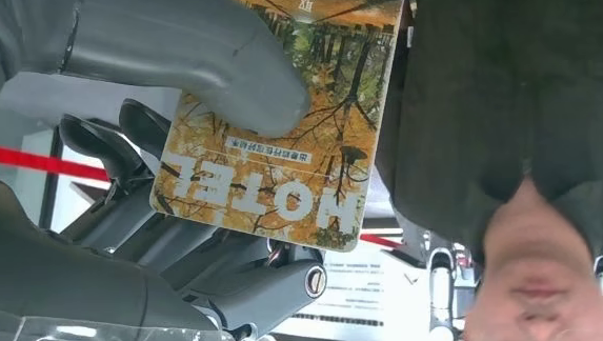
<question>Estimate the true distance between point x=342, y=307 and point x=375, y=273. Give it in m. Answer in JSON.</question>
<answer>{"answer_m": 0.76}</answer>
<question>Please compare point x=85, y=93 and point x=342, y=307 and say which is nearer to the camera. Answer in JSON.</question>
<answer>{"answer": "point x=85, y=93"}</answer>
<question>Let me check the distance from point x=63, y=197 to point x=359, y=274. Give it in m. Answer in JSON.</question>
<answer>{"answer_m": 4.78}</answer>
